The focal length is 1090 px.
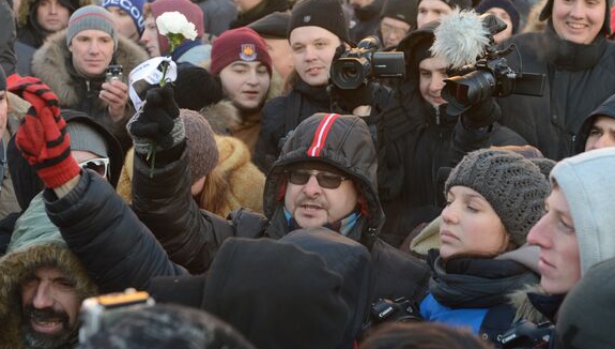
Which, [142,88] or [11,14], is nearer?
[142,88]

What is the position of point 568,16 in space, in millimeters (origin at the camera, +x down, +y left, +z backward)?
(-793, -1312, -5489)

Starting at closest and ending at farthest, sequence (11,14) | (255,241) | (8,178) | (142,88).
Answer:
(255,241)
(142,88)
(8,178)
(11,14)

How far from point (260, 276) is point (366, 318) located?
3.26 ft

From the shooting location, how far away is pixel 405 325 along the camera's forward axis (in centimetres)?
190

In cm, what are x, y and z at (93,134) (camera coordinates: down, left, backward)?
(-16, 86, -441)

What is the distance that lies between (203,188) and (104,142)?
0.51m

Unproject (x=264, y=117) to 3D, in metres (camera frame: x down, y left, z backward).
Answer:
(-0.30, 0.22, -5.74)

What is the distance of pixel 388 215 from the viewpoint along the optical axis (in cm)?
528

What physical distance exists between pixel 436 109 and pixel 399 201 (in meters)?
0.49

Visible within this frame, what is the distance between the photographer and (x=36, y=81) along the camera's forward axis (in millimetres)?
3246

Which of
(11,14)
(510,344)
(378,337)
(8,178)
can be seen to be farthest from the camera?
(11,14)

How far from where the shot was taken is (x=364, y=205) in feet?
13.9

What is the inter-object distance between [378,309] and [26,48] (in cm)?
510

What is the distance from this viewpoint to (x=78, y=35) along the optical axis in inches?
257

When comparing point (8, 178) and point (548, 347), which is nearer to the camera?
point (548, 347)

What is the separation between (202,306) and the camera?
7.90ft

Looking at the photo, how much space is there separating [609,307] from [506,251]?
149 cm

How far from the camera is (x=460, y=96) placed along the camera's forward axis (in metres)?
4.61

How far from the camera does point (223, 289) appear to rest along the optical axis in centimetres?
238

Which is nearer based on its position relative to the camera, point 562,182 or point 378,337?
point 378,337

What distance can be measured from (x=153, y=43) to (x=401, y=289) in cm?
400

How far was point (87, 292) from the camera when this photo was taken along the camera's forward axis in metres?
3.37
